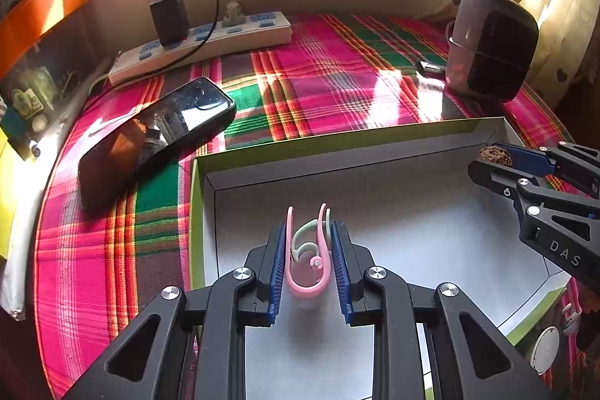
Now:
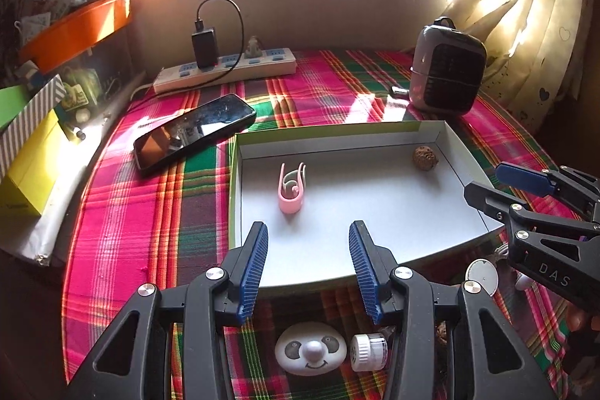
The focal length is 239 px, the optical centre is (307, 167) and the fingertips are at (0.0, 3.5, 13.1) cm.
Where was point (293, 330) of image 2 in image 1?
out of view
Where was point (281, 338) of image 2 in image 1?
out of view
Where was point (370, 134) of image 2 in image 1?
[408, 141]
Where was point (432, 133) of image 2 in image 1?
[486, 133]
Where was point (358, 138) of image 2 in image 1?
[392, 147]
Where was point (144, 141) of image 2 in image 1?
[88, 160]
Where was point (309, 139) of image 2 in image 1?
[319, 155]
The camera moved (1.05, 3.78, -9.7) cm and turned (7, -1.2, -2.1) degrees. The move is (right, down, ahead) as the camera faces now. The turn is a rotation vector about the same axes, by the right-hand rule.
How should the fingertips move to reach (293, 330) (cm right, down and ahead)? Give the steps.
In image 1: out of view, so can't triangulate
Estimated depth ≈ 12.8 cm
Right of the camera ≈ -0.9 cm
Down from the camera ≈ 10.6 cm
From the fingertips = (right, down, depth) − fingertips = (-0.9, 10.6, 12.8) − (0.0, 3.5, 13.1) = (-0.9, 7.1, -0.3) cm
Between the fingers? no
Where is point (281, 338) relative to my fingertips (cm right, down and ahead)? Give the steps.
In image 1: out of view, so can't triangulate
Estimated depth ≈ 12.4 cm
Right of the camera ≈ -1.7 cm
Down from the camera ≈ 11.0 cm
From the fingertips = (right, down, depth) − fingertips = (-1.7, 11.0, 12.4) − (0.0, 3.5, 13.1) = (-1.7, 7.5, -0.7) cm
Between the fingers? no
